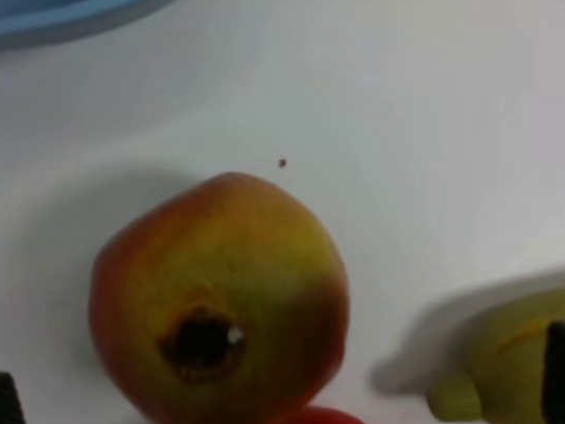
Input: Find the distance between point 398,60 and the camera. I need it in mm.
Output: 216 mm
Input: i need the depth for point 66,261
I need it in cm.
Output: 20.1 cm
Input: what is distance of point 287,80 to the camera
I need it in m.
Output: 0.208 m
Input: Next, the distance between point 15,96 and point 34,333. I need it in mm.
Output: 75 mm
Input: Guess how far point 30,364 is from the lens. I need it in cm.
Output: 19.8 cm
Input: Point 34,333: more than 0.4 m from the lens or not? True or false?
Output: false
